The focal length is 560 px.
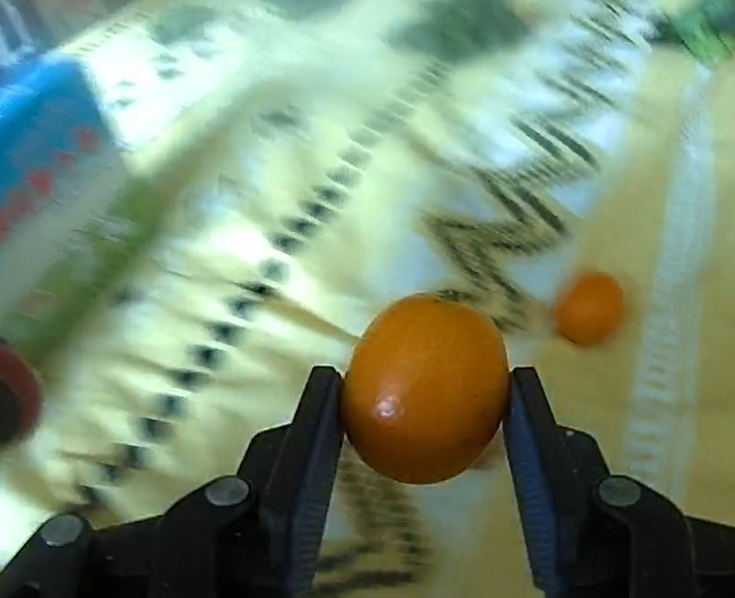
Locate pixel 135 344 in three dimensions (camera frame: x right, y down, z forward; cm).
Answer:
(-14.5, 3.0, 32.4)

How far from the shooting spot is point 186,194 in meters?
0.429

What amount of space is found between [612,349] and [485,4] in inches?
14.08

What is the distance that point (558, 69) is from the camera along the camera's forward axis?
1.449 feet

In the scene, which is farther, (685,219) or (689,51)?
(689,51)

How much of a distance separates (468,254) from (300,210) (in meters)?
0.128

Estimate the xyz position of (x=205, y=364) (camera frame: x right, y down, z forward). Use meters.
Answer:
(-0.093, 0.038, 0.306)

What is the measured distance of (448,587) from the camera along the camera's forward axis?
0.203 metres

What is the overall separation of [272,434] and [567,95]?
1.328 ft

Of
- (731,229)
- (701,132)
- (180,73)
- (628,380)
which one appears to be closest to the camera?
(628,380)

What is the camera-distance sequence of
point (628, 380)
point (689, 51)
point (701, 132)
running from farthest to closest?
1. point (689, 51)
2. point (701, 132)
3. point (628, 380)

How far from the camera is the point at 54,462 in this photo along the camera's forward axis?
267 mm

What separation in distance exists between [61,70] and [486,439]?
35.6cm

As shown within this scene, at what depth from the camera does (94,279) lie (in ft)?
1.198

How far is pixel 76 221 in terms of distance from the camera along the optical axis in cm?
34.2

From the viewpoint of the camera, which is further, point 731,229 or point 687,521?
point 731,229

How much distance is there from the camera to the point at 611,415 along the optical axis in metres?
0.226

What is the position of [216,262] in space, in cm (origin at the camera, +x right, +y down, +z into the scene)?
(-10.0, -2.3, 35.8)

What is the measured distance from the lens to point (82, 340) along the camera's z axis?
1.119 ft

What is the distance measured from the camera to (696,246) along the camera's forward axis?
0.272 meters

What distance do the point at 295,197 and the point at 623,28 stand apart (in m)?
0.388

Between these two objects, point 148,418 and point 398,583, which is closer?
point 398,583

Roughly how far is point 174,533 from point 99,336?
306mm
